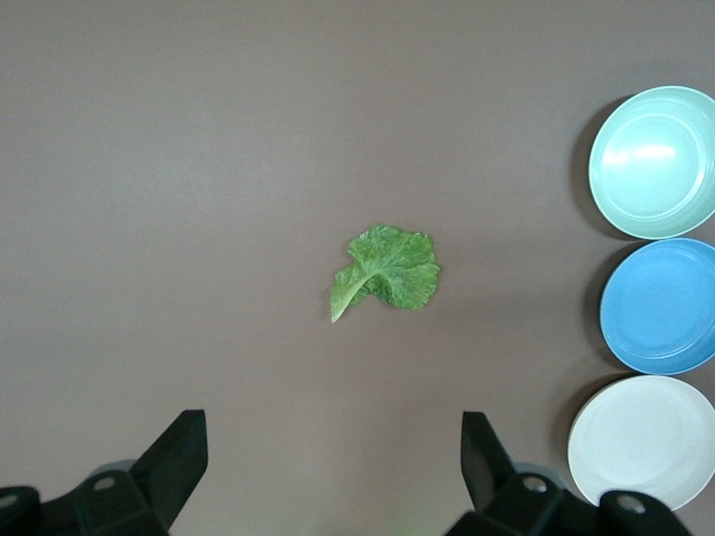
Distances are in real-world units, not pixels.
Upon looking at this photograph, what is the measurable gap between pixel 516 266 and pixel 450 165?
171 mm

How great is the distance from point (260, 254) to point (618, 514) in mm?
560

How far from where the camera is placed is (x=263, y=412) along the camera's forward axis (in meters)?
0.65

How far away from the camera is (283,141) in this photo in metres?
0.59

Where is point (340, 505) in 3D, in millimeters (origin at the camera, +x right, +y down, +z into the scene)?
(-33, 365, 675)

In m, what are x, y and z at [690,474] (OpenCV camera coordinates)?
(0.503, 0.307, 0.656)

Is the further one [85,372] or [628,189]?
[85,372]

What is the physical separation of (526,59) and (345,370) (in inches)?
19.55

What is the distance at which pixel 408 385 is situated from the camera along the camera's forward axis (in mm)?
645

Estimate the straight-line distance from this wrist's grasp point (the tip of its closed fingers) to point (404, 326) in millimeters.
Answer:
472

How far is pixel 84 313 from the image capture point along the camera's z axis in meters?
0.62

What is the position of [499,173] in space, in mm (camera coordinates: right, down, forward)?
(192, -137, 596)

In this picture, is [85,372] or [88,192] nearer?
[88,192]

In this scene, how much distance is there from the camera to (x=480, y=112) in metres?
0.58

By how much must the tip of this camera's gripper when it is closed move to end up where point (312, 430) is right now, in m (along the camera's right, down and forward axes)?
(-0.064, 0.177, 0.490)

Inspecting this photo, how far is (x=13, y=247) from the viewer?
60.4cm

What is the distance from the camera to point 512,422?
25.82 inches

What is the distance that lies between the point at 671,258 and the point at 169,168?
714 millimetres

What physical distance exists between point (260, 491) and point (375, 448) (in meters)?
0.19

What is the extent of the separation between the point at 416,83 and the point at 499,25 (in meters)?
0.13

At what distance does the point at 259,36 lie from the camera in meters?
0.56

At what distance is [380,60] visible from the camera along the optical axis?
57.0 cm

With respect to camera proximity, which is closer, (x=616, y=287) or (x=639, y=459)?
(x=616, y=287)

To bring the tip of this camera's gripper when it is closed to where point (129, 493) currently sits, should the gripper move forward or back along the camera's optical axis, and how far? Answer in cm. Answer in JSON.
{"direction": "back", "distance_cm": 6.3}

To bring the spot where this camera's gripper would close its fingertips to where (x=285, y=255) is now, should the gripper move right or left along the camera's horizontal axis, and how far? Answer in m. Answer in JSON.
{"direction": "left", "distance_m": 0.096}
